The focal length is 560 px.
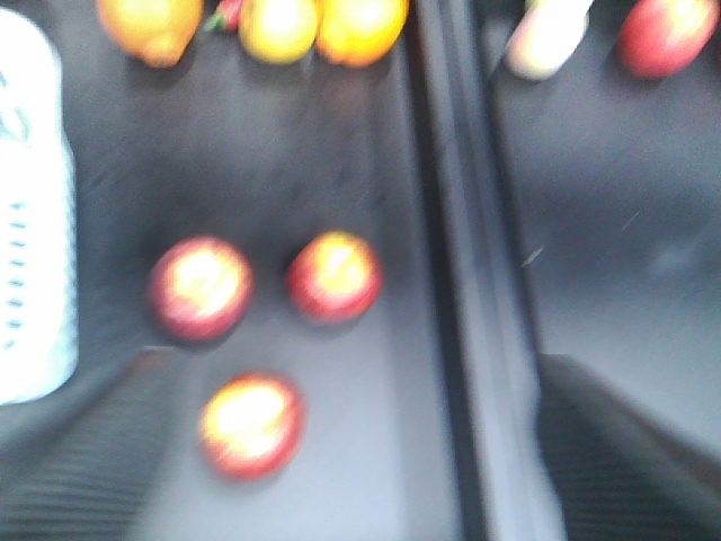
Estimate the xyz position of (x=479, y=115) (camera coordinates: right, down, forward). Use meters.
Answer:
(0.117, -0.146, 0.548)

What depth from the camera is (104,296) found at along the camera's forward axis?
48.4 cm

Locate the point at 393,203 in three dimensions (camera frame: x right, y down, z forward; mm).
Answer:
(34, -61, 572)

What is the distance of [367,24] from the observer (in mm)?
568

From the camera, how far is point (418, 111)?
1.935ft

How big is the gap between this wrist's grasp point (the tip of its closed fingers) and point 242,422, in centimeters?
30.0

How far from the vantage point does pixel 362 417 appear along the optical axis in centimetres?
48.8

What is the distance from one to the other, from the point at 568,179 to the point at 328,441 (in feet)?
1.268

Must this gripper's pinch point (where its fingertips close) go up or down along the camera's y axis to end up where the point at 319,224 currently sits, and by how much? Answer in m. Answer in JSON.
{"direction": "up", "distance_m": 0.067}

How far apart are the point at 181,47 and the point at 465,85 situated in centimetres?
29.0

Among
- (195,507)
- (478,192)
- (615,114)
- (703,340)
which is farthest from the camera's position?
(615,114)

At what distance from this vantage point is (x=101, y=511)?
0.225ft

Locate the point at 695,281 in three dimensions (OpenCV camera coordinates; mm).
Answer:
(358, 19, 600)

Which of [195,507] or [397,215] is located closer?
[195,507]

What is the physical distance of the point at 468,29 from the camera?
58.8cm

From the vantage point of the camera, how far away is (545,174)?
2.032 feet

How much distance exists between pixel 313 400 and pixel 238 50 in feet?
1.271

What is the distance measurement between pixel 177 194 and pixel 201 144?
2.39 inches

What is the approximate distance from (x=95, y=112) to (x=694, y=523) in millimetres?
599

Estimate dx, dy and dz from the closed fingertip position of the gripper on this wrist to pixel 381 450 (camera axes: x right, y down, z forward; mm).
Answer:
(17, 132, 361)

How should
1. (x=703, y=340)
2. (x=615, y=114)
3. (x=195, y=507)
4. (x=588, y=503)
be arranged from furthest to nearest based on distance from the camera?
(x=615, y=114) → (x=703, y=340) → (x=195, y=507) → (x=588, y=503)

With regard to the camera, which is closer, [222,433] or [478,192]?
[222,433]

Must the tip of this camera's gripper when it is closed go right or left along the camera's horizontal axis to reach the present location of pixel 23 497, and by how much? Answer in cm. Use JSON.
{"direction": "left", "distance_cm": 3.9}

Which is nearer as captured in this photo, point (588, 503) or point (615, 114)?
point (588, 503)

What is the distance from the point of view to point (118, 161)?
534 mm

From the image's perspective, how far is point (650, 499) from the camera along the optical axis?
6.8 centimetres

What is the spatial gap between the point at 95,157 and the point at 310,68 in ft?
0.803
